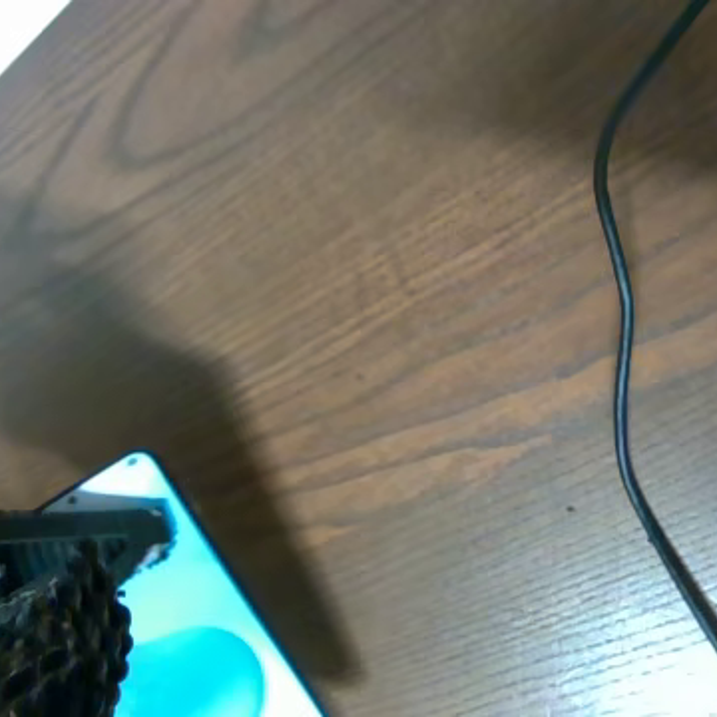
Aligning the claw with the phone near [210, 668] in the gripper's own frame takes 8.7 cm to the left and 15.7 cm down.
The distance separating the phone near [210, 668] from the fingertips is 21.3 cm.
